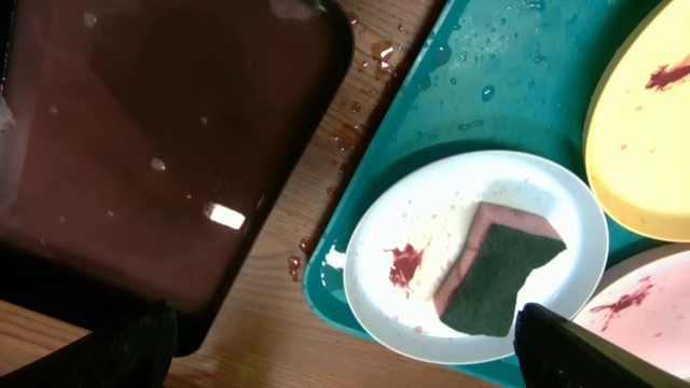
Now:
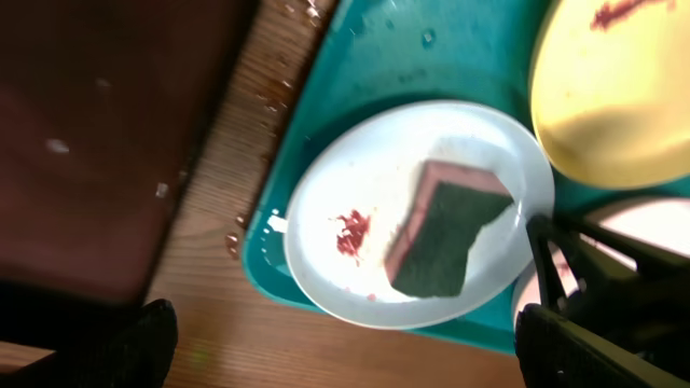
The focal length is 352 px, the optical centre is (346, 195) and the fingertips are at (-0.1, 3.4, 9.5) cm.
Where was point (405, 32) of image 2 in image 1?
[467, 87]
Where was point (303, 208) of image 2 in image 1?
[362, 238]
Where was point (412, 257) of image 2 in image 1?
[462, 293]
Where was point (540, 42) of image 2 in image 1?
[597, 97]
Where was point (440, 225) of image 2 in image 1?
[491, 265]
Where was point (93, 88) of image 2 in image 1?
[196, 123]
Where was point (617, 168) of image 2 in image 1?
[677, 221]
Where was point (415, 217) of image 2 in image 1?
[467, 254]
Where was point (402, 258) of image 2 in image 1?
[452, 293]
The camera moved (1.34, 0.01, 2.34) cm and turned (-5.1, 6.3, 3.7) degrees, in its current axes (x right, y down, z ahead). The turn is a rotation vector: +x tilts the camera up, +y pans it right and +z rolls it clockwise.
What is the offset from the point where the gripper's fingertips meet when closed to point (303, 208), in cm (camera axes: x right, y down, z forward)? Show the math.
Same point in image 1: (362, 238)
Lens distortion: small
With the camera's turn undone = (362, 238) rotated by (5.1, -6.3, -3.7) degrees = (325, 207)
Disparity in x = 325 - 303 = 22 px
Pixels from centre = 325 - 346 = -21 px
Depth = (focal length * move right - pixels from centre * move ahead) / disparity = (352 * 1.34 - (-21) * 2.34) / 22 = (471.68 - (-49.14)) / 22 = 520.82 / 22 = 23.7 cm
Right of the camera = (x - centre x) * depth / focal length = (303 - 346) * 23.7 / 352 = -2.9 cm
Down from the camera = (y - centre y) * depth / focal length = (208 - 195) * 23.7 / 352 = 0.9 cm
From the fingertips = (right, down, depth) - fingertips = (-2.9, 0.9, 23.7) - (-0.1, 3.4, 9.5) = (-2.8, -2.5, 14.2) cm
Between the fingers? no
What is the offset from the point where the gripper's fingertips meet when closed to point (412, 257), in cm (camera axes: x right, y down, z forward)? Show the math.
Same point in image 1: (462, 293)
Lens distortion: small, but the point shifts too little to triangulate reliably
Depth: about 24.2 cm
Right of the camera = (x - centre x) * depth / focal length = (412 - 346) * 24.2 / 352 = 4.5 cm
Down from the camera = (y - centre y) * depth / focal length = (257 - 195) * 24.2 / 352 = 4.3 cm
From the fingertips = (right, down, depth) - fingertips = (4.5, 4.3, 24.2) - (-0.1, 3.4, 9.5) = (4.6, 0.9, 14.7) cm
Between the fingers? no
